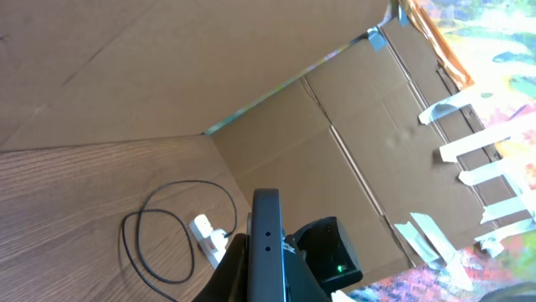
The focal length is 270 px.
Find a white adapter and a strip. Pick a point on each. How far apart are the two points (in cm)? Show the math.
White adapter: at (211, 238), depth ≈ 70.4 cm
Strip: at (471, 95), depth ≈ 87.8 cm
Offset in the image plane ≈ 90.9 cm
Depth offset = 87.8 - 70.4 = 17.4 cm
Total distance = √(offset in the image plane² + depth offset²) = √(90.9² + 17.4²) = 92.6 cm
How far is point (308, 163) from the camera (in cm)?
104.0
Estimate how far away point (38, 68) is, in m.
0.322
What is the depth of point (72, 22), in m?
0.292
